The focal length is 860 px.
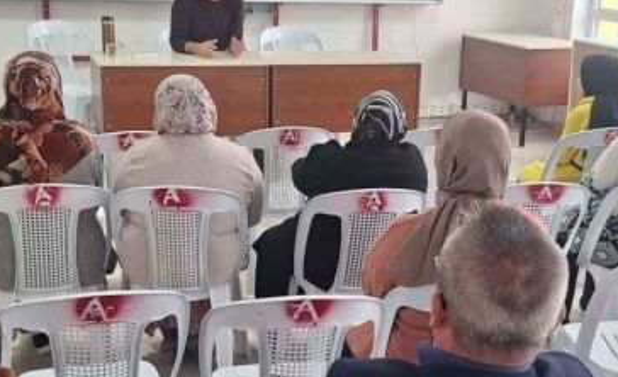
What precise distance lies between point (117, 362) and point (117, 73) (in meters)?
2.68

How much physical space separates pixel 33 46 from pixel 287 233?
352 cm

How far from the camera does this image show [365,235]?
2.71 metres

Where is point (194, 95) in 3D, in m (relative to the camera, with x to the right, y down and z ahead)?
(-0.36, -0.30, 2.79)

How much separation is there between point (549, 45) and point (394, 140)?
403cm

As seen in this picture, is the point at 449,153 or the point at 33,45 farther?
the point at 33,45

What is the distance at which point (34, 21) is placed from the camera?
608 centimetres

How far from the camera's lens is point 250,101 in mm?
4683

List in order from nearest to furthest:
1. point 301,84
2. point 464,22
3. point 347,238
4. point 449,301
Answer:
point 449,301
point 347,238
point 301,84
point 464,22

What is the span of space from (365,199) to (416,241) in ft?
1.74

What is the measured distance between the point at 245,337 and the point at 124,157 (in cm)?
79

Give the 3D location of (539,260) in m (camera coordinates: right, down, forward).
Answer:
(0.33, 0.10, 1.21)

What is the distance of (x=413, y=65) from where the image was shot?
16.3 ft

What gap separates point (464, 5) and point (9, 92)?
4.86 metres

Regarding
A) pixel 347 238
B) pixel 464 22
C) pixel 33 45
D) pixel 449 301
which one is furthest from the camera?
pixel 464 22

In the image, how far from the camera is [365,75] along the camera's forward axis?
490 centimetres

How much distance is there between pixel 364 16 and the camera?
6.83 metres

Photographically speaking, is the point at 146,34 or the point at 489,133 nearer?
the point at 489,133

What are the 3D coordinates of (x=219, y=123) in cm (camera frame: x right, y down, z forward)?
(-47, -35, 464)

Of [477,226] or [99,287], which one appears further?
[99,287]

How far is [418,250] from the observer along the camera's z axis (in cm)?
207

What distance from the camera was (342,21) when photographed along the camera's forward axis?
677cm

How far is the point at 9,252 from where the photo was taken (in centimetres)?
281
